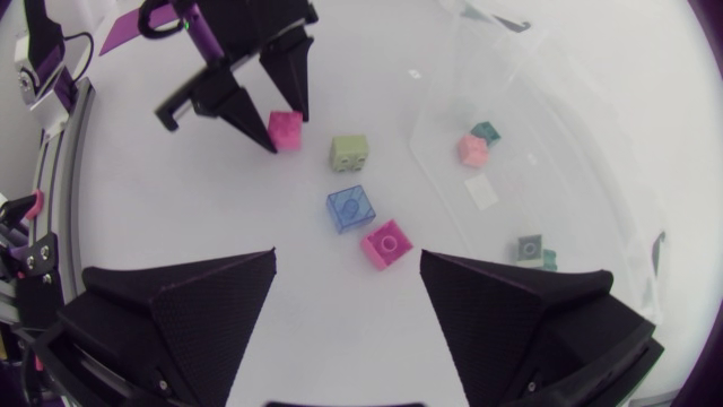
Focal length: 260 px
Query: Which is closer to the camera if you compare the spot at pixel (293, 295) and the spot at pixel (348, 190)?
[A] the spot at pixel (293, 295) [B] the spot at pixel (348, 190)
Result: A
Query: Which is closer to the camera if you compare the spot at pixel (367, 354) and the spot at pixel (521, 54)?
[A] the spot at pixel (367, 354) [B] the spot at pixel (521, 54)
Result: A
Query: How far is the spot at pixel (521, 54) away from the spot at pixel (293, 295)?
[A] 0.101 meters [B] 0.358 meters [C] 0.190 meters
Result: B
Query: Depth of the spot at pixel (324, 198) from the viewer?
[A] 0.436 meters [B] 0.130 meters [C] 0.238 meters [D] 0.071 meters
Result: C
